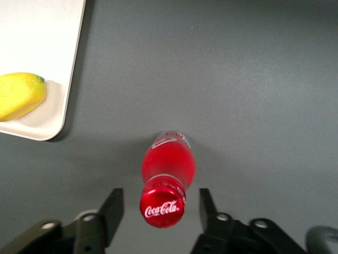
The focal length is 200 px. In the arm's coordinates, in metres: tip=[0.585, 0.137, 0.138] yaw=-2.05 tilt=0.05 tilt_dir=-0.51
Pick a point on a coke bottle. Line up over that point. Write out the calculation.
Coke bottle: at (168, 175)
Spot straight below the gripper: (158, 197)
Gap right in the picture: about 0.009 m
Gap up in the picture: about 0.022 m
Picture right, in the arm's axes = (cos(yaw), sin(yaw)) = (cos(-2.05), sin(-2.05)) = (-0.461, -0.887)
Picture up, in the arm's axes = (-sin(yaw), cos(yaw)) = (0.887, -0.461)
Move = gap right * picture right + gap up * picture up = 0.009 * (-0.461, -0.887) + 0.022 * (0.887, -0.461) = (0.015, -0.018) m
Goal = tip + move = (0.585, 0.137) + (0.015, -0.018) = (0.600, 0.119) m
Length of the move = sqrt(0.015^2 + (-0.018)^2) = 0.023 m
Lined up before the move (within 0.02 m)? 0.023 >= 0.02, so no
